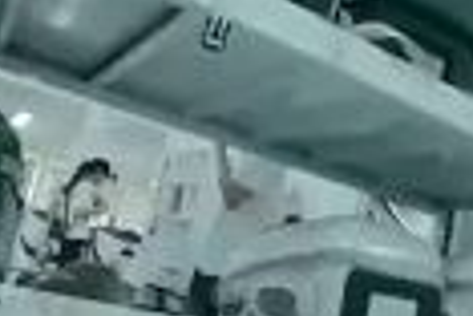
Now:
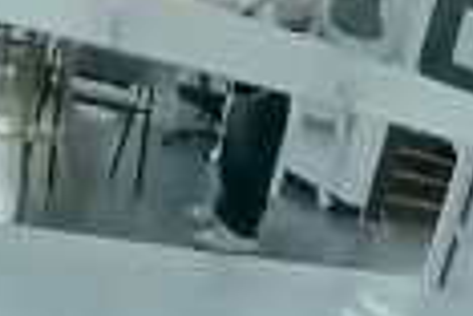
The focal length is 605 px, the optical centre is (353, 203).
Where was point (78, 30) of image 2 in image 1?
out of view
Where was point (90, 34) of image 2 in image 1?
out of view
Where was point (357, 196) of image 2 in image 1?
out of view
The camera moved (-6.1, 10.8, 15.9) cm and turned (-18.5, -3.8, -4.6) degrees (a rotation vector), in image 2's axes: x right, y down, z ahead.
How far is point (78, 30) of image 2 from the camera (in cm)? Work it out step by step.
Match in image 1: out of view, so can't triangulate
Depth by eye ≈ 39.4 cm
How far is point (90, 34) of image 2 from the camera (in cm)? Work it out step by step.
Match in image 1: out of view, so can't triangulate
Depth by eye ≈ 39.9 cm
